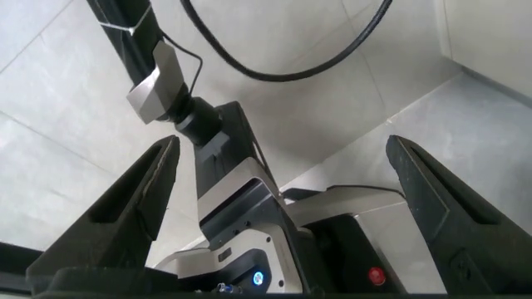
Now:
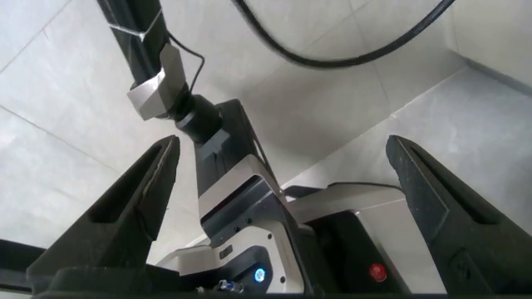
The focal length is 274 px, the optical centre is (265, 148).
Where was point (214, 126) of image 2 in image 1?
[214, 128]
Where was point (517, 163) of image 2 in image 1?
[511, 166]
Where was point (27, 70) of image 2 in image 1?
[24, 72]
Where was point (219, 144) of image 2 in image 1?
[218, 146]
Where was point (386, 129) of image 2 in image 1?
[382, 134]
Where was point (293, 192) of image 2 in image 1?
[291, 194]
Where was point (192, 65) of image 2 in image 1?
[190, 66]
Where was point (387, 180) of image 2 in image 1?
[385, 184]
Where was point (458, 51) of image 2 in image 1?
[452, 56]
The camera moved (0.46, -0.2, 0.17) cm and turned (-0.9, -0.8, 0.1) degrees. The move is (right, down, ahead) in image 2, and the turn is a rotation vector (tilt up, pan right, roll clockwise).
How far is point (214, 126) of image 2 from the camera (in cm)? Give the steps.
Same point in image 1: (214, 128)
Lens distortion: small
Without the rotation = (214, 128) rotated by (0.9, 0.8, -0.1) degrees = (218, 124)
Parallax in x = 218 - 214 = 4 px, too small to triangulate
Depth by eye: about 52.3 cm
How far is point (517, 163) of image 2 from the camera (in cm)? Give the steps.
Same point in image 1: (511, 166)
Lens distortion: small
Without the rotation = (511, 166) rotated by (0.9, 0.8, -0.1) degrees = (518, 161)
Parallax in y = 161 - 163 = -2 px, too small to triangulate
Depth by eye: about 60.0 cm
